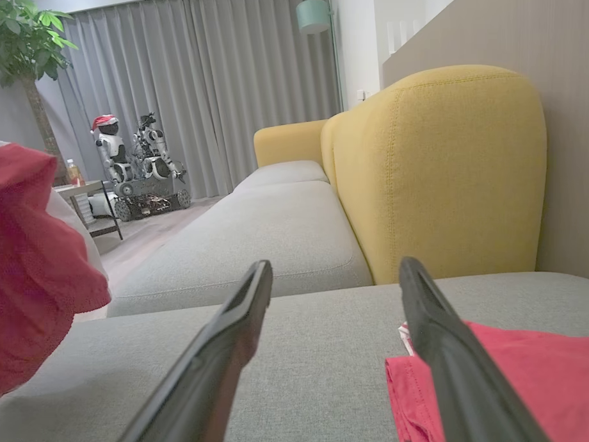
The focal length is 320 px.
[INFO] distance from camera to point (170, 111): 3.72 m
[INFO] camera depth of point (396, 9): 1.62 m
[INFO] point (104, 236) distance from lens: 2.72 m
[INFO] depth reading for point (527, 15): 0.55 m
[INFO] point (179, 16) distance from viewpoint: 3.48 m
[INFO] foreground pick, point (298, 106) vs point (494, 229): point (494, 229)
